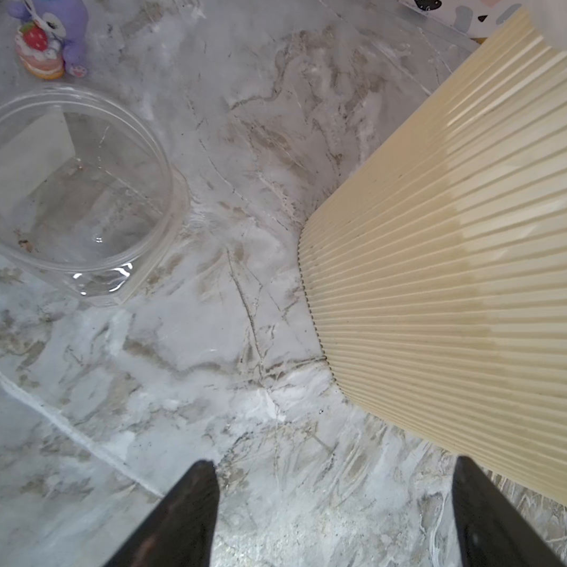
State the up/down offset of the paper label from the gripper's pointing line in the gripper's own frame. -> 43 millimeters up.
Would moving the gripper 100 millimeters in its pointing direction leave it still before the paper label? Reply YES or NO. -> YES.
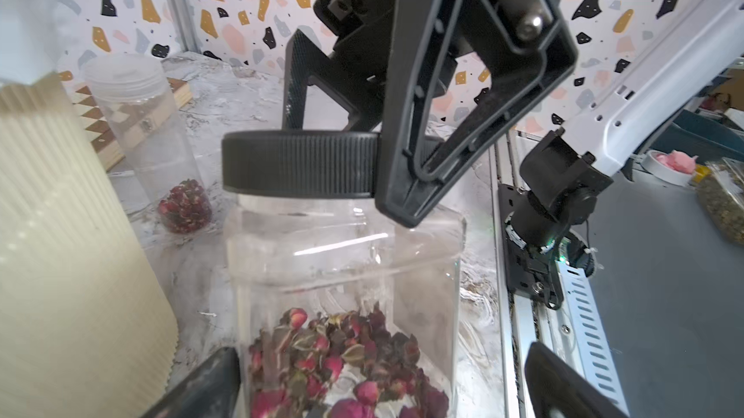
State the up/down offset of the ribbed black lid at (297, 163) from the gripper's pointing line in the gripper's own frame. -> 59 millimeters up.
Would moving the gripper 16 millimeters in its pointing direction leave it still before the ribbed bin at (55, 240)? Reply YES or NO. -> YES.
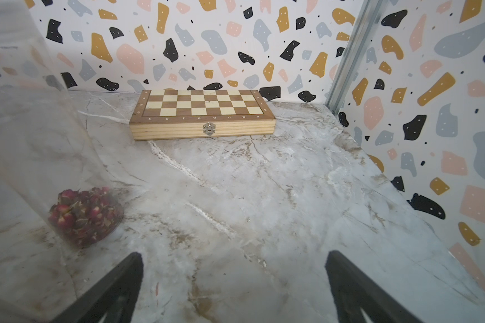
State the up/down offset of the chess box at (203, 113) from the gripper's pointing line in the gripper's own frame. -> 2 millimeters up.
Would moving the gripper 30 millimeters in its pointing direction leave it still before the dried flower tea at (86, 215)? Reply YES or NO. -> YES.
